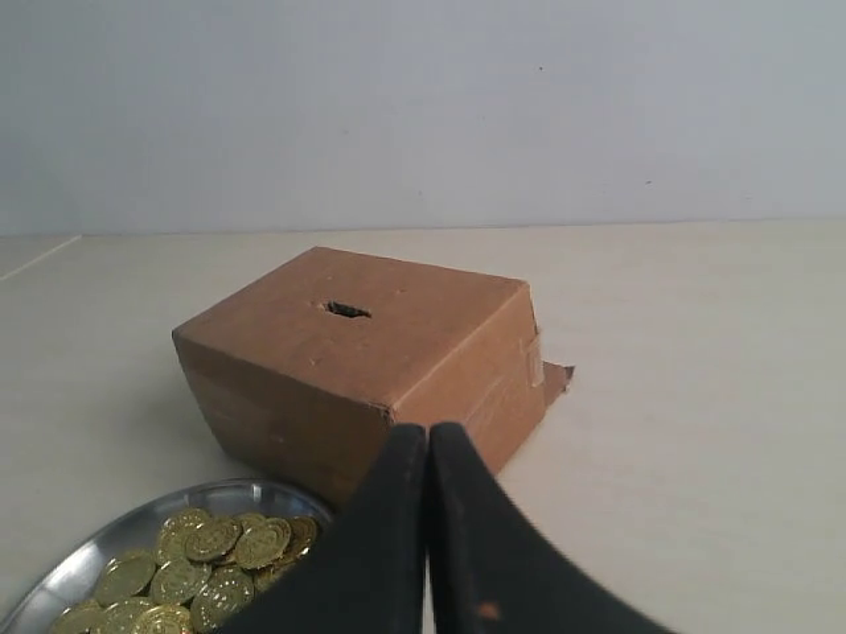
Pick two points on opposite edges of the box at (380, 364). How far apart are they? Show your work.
Actual span ~ 23.5 cm
Edges: (199, 405), (537, 330)
Span in pixels = sqrt((537 - 199)**2 + (405 - 330)**2) = 346 px
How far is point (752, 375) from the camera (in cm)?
43.1
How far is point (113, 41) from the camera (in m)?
0.785
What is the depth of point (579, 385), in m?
0.456
